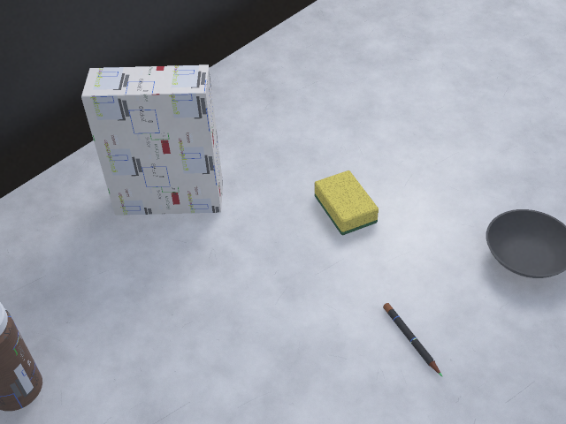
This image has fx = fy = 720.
**Question:** Is it more than 600 mm from the camera to pixel (113,76)?
**Answer:** yes

**Question:** What's the range from the camera to the bowl at (528,243)? Measure in mm. Reply in plain English.
**Answer:** It's roughly 990 mm from the lens.

**Question:** I want to know how far the sponge at (346,202) is from the camera. Measure in mm. Reply in plain English.
**Answer:** It's about 1016 mm away.

